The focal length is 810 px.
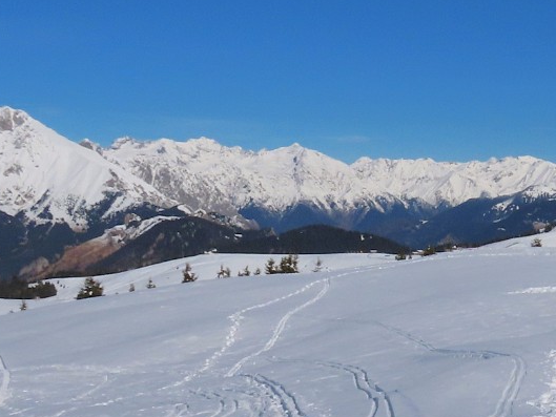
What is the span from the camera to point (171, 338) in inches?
1070

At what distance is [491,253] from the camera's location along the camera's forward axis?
42.9 m

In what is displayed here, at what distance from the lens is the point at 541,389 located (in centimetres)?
1378

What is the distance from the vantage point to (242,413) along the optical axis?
50.0 feet

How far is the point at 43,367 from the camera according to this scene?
992 inches

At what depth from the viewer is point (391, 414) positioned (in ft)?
44.4

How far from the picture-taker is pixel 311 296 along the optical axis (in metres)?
34.3

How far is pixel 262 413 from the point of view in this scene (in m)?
15.0
